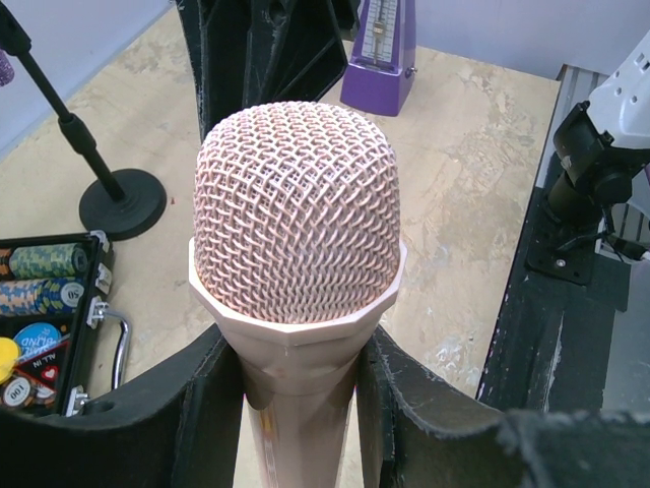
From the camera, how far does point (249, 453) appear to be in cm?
41.1

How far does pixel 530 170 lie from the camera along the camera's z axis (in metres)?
0.592

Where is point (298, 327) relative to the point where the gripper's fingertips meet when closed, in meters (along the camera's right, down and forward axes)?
(0.003, -0.009, -0.063)

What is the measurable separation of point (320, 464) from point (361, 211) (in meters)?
0.094

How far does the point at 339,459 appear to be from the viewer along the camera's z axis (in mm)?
146

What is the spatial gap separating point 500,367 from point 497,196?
0.752 ft

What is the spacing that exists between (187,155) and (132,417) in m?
0.599

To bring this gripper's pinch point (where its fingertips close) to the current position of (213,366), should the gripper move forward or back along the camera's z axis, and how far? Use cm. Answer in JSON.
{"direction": "back", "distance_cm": 5.2}

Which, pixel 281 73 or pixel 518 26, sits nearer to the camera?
pixel 281 73

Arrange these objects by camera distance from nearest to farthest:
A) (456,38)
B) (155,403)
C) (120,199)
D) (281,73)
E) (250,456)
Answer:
(155,403) < (281,73) < (250,456) < (120,199) < (456,38)

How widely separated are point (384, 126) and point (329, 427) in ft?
1.870

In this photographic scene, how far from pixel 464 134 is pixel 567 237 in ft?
0.689

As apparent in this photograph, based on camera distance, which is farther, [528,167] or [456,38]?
[456,38]

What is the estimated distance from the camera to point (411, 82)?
0.684 metres

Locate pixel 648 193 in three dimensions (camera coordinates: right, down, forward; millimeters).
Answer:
(418, -65, 559)

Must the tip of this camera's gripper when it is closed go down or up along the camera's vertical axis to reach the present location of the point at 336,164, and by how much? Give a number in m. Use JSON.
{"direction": "up", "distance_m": 0.040}

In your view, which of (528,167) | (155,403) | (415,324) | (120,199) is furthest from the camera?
(528,167)

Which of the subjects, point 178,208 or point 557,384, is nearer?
point 557,384

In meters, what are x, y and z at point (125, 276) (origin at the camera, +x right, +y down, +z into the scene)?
(-0.237, 0.038, 0.516)

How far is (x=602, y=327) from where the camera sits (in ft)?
1.512

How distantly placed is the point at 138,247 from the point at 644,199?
2.107ft

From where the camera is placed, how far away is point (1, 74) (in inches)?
15.79

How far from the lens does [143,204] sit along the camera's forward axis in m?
0.554

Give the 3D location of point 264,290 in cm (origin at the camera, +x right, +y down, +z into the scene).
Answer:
(-1.2, 0.9, 8.4)

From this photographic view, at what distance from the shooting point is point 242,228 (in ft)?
0.264

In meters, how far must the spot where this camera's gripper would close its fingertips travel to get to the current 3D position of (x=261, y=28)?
0.120

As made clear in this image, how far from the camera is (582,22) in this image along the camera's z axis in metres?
0.639
